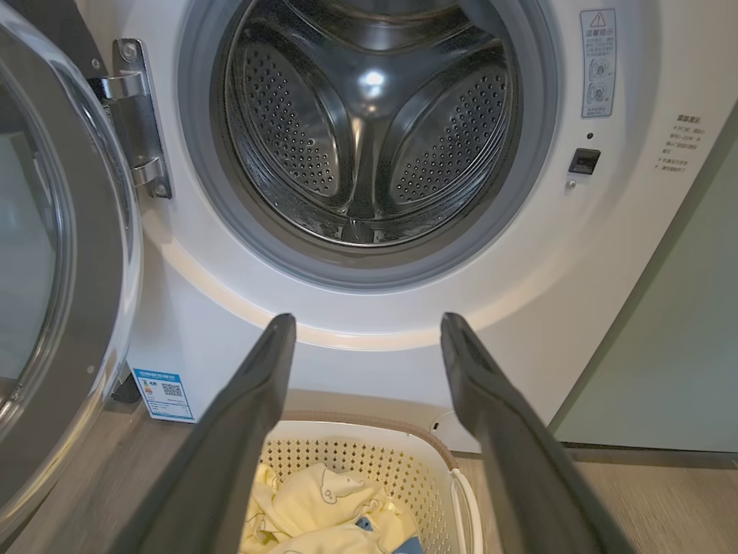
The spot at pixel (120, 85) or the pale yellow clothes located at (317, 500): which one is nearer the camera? The spot at pixel (120, 85).
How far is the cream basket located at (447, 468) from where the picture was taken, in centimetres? 45.3 cm.
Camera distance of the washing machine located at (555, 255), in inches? 15.5 in.
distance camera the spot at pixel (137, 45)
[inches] 11.9 in.
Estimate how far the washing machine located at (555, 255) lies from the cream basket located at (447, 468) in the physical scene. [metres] 0.276 m.
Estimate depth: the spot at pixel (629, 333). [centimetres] 44.0 cm.
